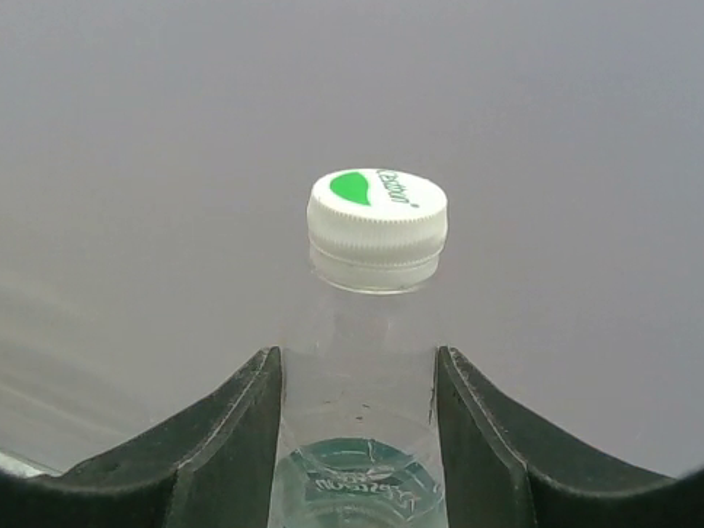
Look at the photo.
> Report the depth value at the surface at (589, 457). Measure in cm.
The depth is 7.8 cm.
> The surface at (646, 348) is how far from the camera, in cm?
Approximately 38.3 cm.
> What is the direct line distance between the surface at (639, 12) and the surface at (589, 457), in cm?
I'd say 29.7 cm.
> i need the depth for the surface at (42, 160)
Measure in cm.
Somewhere near 46.8 cm.
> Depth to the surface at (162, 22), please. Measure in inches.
Somewhere near 15.3 in.
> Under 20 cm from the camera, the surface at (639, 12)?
No.
